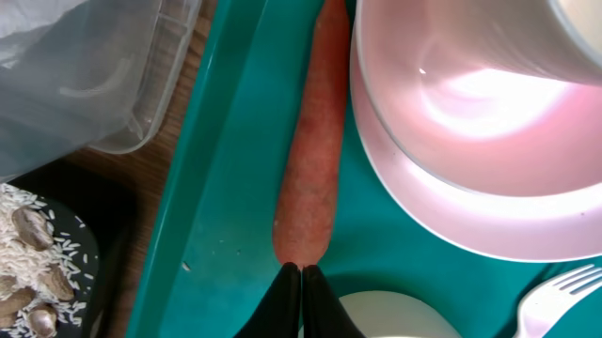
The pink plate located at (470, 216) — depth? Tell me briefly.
Roughly 156 millimetres.

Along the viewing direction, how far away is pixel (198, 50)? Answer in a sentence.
It's roughly 146 millimetres from the lens.

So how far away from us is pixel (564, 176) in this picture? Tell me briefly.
Estimated at 109 millimetres.

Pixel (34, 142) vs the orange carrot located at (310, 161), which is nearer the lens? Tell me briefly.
the orange carrot located at (310, 161)

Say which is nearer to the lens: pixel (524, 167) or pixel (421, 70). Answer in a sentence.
The nearer one is pixel (524, 167).

